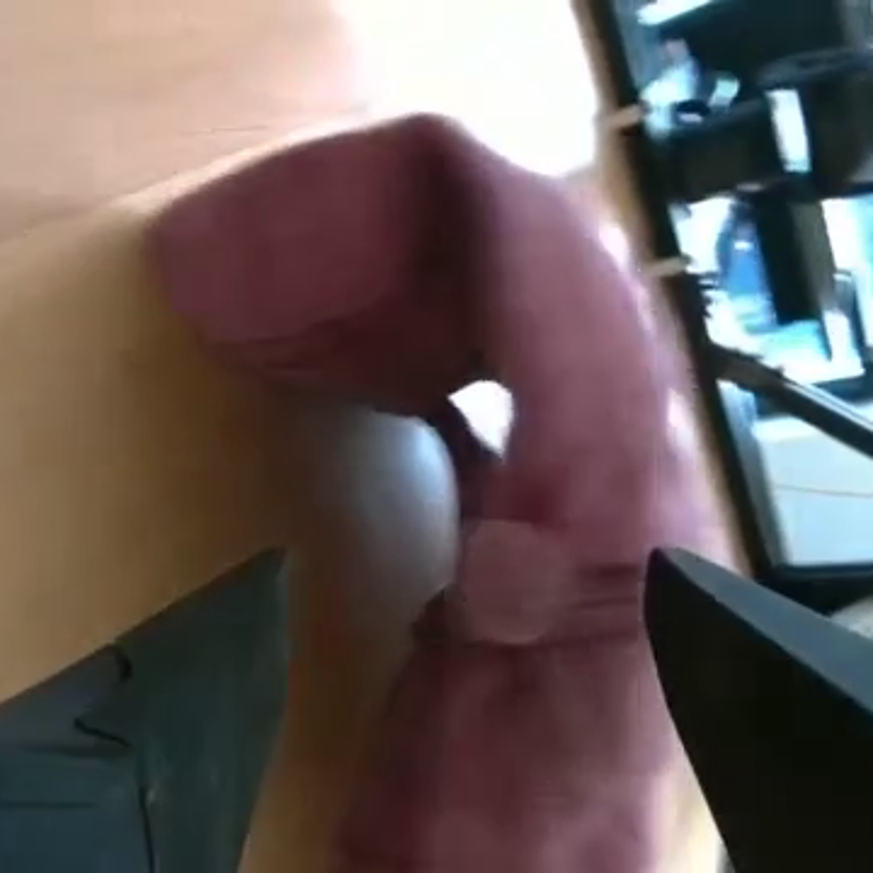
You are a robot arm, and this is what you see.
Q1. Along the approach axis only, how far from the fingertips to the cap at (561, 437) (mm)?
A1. Approximately 37mm.

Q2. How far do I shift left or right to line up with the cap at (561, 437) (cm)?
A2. That's 2.4cm right.

